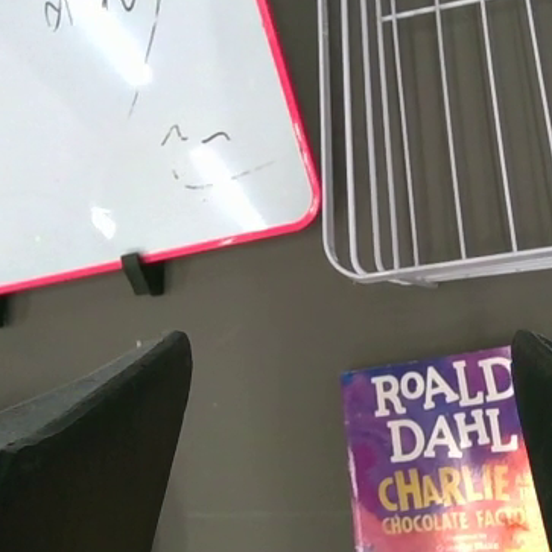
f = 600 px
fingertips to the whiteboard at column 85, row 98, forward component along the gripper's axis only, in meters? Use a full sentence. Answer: The gripper's remaining advance to be level with the whiteboard at column 85, row 98 is 0.245 meters.
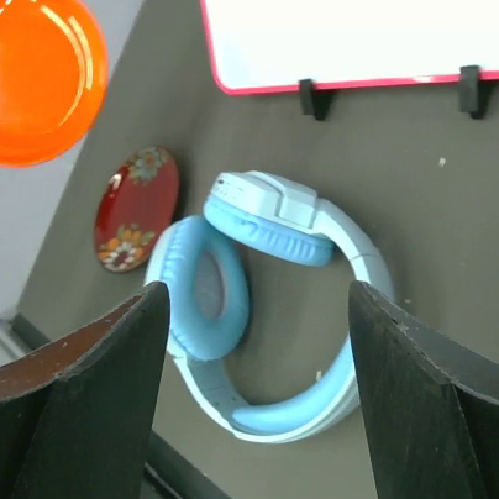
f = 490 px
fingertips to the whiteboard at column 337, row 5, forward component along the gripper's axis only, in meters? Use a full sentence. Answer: The gripper's remaining advance to be level with the whiteboard at column 337, row 5 is 0.303 meters.
